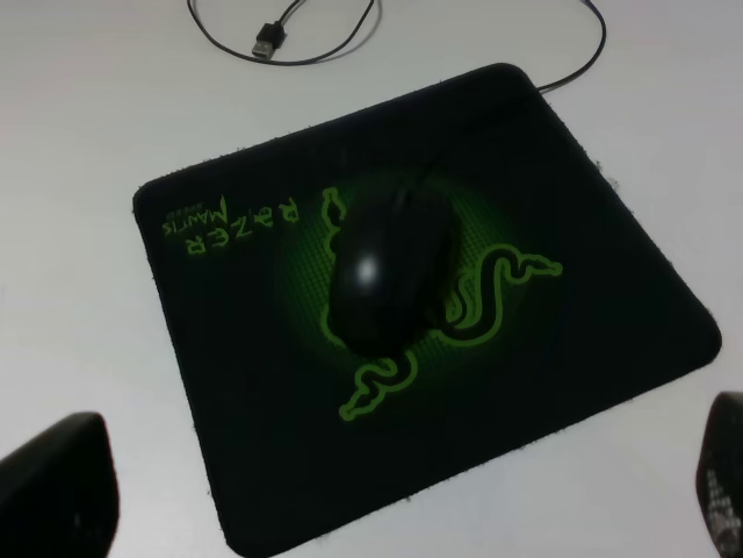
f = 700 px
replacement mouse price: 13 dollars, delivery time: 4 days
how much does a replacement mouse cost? a replacement mouse costs 13 dollars.
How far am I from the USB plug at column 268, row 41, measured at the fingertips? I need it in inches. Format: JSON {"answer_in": 17.5}
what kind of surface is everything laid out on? it's all on a plain, pale, whitish surface.
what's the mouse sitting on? a black and green mouse pad
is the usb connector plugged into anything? no, it's unplugged
